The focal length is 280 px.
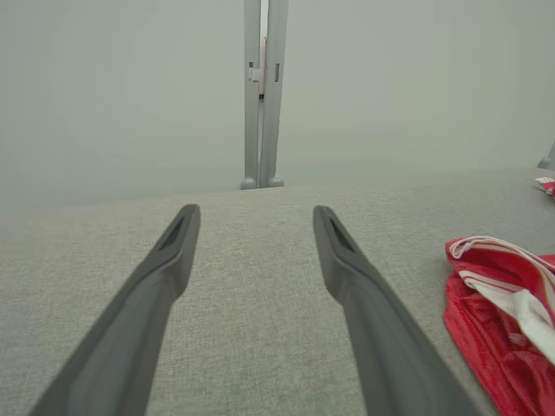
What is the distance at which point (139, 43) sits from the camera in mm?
481

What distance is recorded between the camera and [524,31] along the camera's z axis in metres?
0.680

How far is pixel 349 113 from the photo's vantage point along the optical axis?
66.8 centimetres

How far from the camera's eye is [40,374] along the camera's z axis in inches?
6.03

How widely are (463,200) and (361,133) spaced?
372mm

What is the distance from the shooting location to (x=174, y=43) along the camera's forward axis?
19.63 inches

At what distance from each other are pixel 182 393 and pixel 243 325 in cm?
5.5

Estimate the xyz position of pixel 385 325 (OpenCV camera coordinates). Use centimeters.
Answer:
(2.5, 2.7, 6.7)

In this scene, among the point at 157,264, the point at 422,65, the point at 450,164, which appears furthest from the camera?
the point at 450,164

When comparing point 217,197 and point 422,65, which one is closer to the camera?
point 217,197

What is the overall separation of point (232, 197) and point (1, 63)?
50.3 cm

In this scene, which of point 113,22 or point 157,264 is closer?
point 157,264

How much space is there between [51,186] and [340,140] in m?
0.674

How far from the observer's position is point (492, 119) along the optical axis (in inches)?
31.33

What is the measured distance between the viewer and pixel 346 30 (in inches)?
22.38

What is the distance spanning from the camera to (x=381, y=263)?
257mm

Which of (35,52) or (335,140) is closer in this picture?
(35,52)

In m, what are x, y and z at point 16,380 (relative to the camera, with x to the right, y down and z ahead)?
(-0.154, 0.104, 0.148)

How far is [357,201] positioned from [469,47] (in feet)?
1.929

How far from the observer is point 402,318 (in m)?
0.067

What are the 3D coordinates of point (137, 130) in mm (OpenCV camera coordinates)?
(-290, -164, 560)

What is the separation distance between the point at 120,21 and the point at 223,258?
486 millimetres

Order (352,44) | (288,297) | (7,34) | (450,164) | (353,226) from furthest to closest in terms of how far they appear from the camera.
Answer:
(450,164), (352,44), (7,34), (353,226), (288,297)
